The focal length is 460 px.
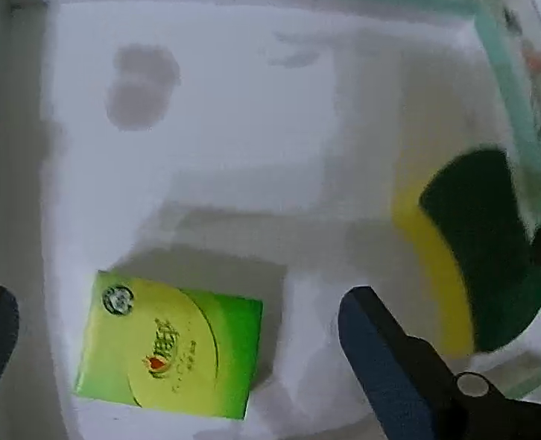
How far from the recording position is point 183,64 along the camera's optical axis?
202mm

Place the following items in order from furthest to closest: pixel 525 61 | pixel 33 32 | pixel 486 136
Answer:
pixel 525 61
pixel 486 136
pixel 33 32

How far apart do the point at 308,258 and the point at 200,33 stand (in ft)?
0.39

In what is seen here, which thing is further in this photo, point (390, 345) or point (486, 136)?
point (486, 136)

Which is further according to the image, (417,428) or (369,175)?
(369,175)

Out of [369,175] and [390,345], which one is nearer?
[390,345]

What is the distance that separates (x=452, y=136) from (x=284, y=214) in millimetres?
121

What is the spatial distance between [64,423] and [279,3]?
0.739 feet

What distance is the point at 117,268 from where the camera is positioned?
17.4cm

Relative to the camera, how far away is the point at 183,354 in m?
0.15

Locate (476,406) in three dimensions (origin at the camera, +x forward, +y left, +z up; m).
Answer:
(0.074, -0.040, -0.035)

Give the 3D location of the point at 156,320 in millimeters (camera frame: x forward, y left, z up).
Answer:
(153, 39, -35)

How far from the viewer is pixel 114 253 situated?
0.573ft

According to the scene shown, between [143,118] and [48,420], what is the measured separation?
134mm

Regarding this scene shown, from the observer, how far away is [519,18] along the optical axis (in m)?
0.32

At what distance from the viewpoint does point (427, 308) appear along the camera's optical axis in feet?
0.73

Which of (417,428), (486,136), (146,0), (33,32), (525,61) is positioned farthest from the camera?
(525,61)

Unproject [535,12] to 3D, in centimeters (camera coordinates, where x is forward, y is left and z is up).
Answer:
(33.9, -25.6, 17.6)

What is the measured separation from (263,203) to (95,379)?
10.3 cm

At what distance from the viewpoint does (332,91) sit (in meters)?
0.23

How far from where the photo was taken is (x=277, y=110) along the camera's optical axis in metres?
0.21

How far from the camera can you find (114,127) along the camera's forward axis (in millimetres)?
184

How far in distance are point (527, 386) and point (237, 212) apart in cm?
19.2
